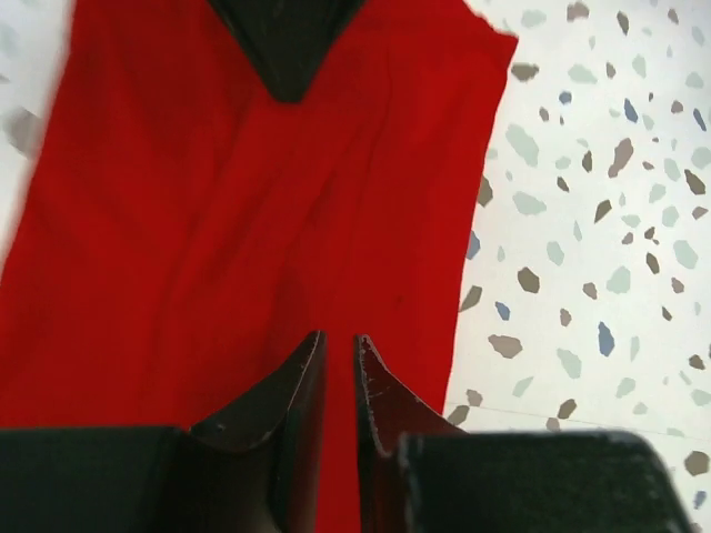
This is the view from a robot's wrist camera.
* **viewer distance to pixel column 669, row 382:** 26.2 cm
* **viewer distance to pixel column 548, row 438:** 3.3 cm
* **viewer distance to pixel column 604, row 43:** 27.9 cm
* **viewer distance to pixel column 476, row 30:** 24.1 cm
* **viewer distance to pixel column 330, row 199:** 20.4 cm
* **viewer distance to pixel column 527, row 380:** 23.8 cm
